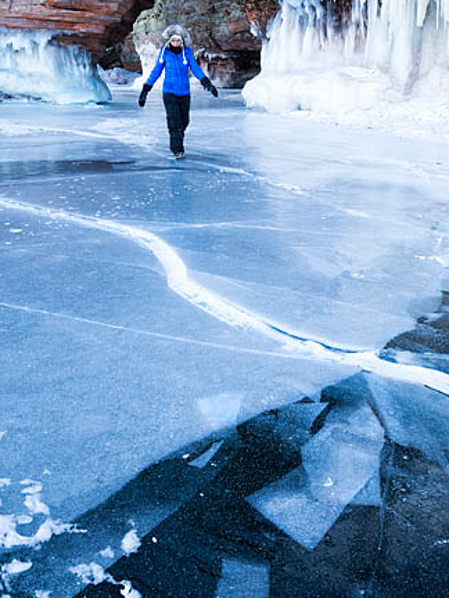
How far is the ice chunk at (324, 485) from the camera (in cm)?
121.7
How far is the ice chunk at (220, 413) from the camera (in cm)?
144.7
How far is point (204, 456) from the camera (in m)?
1.271
